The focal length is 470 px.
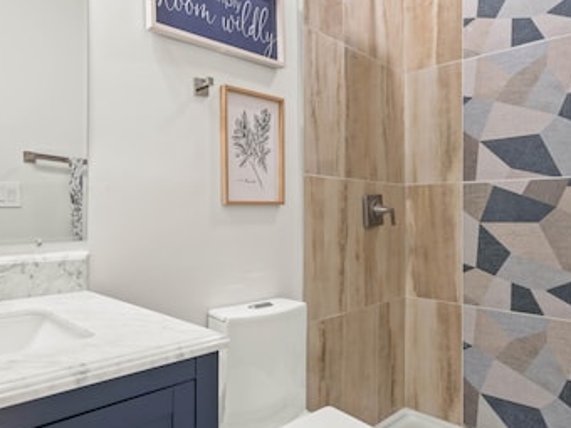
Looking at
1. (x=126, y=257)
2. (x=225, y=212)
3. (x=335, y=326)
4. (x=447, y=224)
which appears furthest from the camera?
(x=447, y=224)

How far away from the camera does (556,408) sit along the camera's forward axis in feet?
6.52

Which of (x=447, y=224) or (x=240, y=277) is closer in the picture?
(x=240, y=277)

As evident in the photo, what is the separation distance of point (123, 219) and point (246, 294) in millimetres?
524

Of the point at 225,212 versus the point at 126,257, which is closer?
the point at 126,257

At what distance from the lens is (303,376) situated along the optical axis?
1.57 meters

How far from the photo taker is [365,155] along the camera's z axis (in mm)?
2098

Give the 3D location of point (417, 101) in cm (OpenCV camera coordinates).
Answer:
(62, -54, 237)

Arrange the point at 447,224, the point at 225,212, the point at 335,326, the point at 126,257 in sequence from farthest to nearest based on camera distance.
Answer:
1. the point at 447,224
2. the point at 335,326
3. the point at 225,212
4. the point at 126,257

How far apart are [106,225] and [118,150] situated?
0.21 m

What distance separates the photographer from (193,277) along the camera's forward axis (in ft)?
4.70

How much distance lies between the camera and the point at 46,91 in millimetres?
1147

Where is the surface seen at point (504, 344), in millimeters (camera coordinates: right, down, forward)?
(919, 564, 2115)

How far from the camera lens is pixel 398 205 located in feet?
7.69

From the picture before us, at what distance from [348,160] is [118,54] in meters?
1.05

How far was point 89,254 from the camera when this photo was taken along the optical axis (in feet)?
3.91

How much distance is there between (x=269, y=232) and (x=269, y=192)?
0.14 meters

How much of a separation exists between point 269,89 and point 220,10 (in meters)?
0.31

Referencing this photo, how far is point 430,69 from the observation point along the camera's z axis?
7.66 feet

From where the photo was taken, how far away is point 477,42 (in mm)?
2196

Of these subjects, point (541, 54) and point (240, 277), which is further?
point (541, 54)

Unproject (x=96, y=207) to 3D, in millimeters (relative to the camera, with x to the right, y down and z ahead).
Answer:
(-512, -17, 1209)

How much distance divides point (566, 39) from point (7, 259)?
213 centimetres
